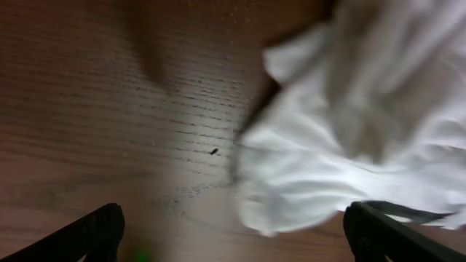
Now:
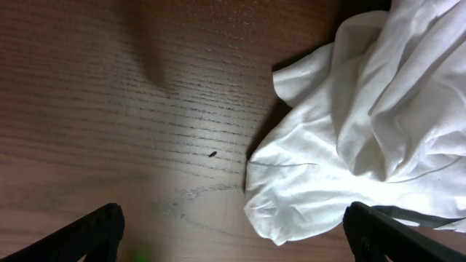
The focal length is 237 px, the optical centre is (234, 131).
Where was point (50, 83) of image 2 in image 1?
[50, 79]
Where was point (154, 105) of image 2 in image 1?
[155, 102]
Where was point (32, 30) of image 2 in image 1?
[32, 26]
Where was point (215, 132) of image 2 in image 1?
[216, 130]
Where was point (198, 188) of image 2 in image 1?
[199, 185]
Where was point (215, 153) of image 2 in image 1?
[216, 150]
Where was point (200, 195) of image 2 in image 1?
[201, 192]
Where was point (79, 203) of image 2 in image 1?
[80, 200]
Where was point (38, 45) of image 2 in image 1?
[39, 41]
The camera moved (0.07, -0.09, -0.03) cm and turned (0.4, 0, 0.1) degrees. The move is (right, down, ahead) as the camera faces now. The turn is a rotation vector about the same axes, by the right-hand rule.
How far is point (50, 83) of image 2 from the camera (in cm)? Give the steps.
Match in image 1: (50, 79)
Lens distortion: small
Without the rotation = (50, 79) rotated by (-0.4, 0, -0.1) degrees = (50, 81)
Disparity in y = 81 - 83 = -2 px, too small to triangulate
Depth ≈ 13.1 cm
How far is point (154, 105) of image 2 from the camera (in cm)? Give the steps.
Match in image 1: (155, 102)
Lens distortion: small
Without the rotation = (155, 102) rotated by (-0.4, 0, -0.1) degrees = (155, 104)
Disparity in x = 155 - 154 = 1 px, too small to triangulate
Depth ≈ 14.4 cm
